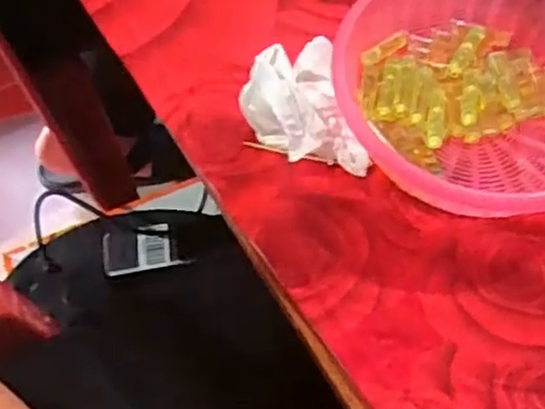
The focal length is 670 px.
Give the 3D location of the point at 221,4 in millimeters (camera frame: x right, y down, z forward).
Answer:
(-33, -133, 451)

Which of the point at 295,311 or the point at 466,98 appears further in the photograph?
the point at 466,98

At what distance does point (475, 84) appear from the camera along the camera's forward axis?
1.301 ft

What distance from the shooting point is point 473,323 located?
34.3 cm

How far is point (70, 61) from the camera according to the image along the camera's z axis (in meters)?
0.679

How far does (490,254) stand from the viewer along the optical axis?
0.356 metres

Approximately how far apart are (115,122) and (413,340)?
0.537 meters

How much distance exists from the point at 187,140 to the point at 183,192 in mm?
383

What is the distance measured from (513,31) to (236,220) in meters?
0.226

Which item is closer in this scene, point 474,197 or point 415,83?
point 474,197

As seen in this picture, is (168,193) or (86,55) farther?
(168,193)

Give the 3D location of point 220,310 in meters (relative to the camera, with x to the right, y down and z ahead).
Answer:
(-0.032, 0.067, 0.435)

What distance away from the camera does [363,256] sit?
0.357 meters

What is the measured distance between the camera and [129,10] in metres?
0.445

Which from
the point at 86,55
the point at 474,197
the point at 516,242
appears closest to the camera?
the point at 474,197

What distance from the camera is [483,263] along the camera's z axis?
353mm

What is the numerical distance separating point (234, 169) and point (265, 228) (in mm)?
39

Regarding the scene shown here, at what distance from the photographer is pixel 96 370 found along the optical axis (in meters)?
0.405

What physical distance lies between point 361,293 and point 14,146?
73.6 cm

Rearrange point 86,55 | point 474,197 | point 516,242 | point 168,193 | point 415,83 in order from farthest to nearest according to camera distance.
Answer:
point 168,193
point 86,55
point 415,83
point 516,242
point 474,197

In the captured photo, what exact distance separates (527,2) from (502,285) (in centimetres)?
18.4

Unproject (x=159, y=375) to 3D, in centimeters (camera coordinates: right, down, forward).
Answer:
(-6.7, 10.2, 41.4)

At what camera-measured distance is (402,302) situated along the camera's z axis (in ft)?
1.144
